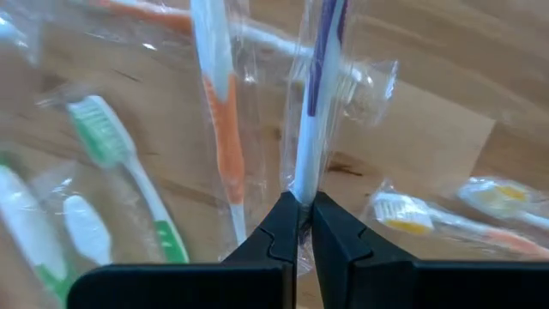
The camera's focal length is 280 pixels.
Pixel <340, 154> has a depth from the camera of 14 centimeters.
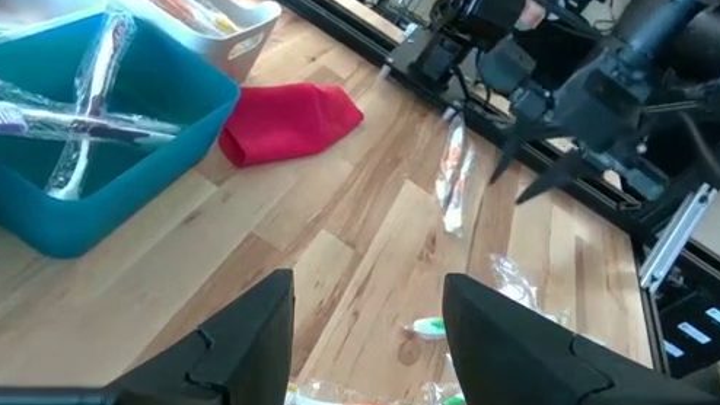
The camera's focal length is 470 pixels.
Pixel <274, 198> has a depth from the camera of 40 centimeters.
